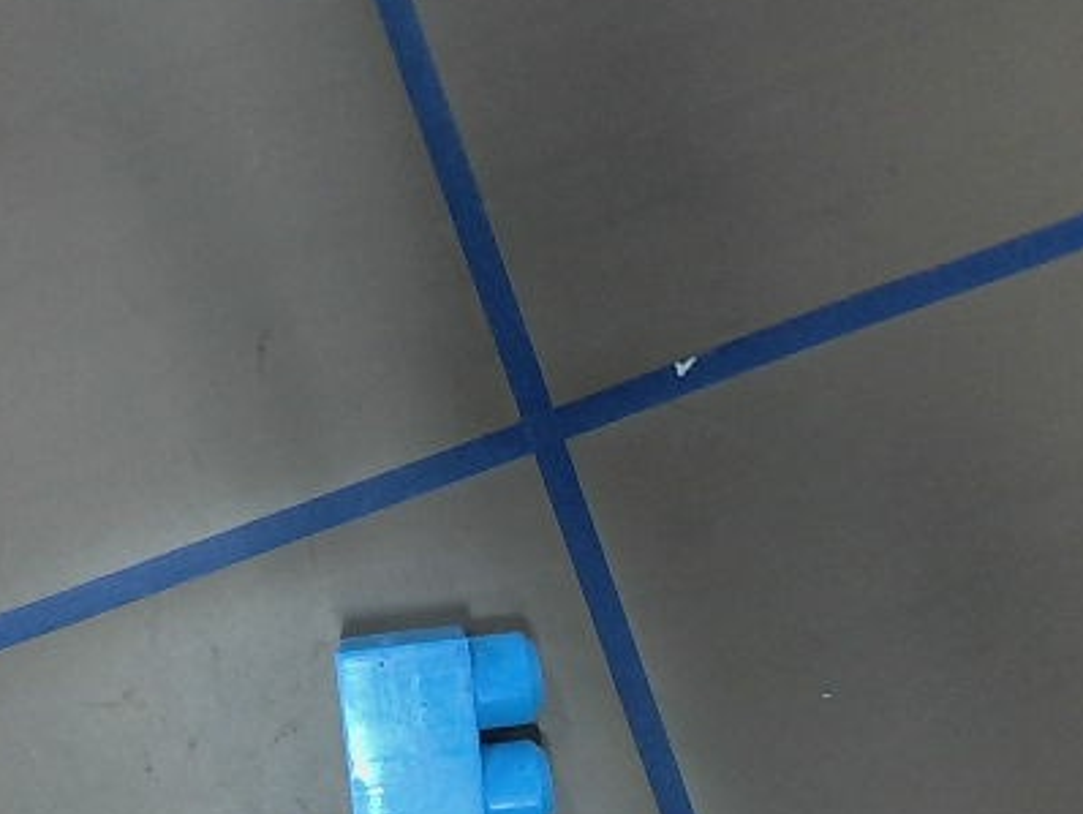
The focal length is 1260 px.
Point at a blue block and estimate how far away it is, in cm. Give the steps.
Position in the image: (434, 793)
Edge pixels: (352, 809), (552, 788)
Apparent size = sqrt((552 - 352)**2 + (809 - 788)**2) = 201 px
Physical size ~ 5.7 cm
Distance = focal length * physical size / apparent size = 1260 * 5.7 / 201 = 35.7 cm
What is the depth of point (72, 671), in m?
0.38
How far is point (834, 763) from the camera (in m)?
0.39
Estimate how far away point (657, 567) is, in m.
0.38
